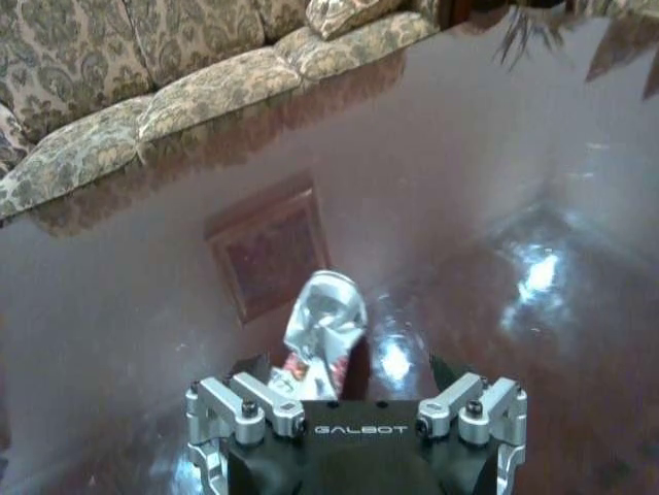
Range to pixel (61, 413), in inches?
Somewhere near 13.2 inches.

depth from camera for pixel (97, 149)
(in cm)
That's 109.4 centimeters.

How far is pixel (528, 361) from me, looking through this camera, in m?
About 0.255 meters from the camera.

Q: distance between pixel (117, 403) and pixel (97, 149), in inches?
40.2 inches

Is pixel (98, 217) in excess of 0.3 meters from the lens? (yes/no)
yes

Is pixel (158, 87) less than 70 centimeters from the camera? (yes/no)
no

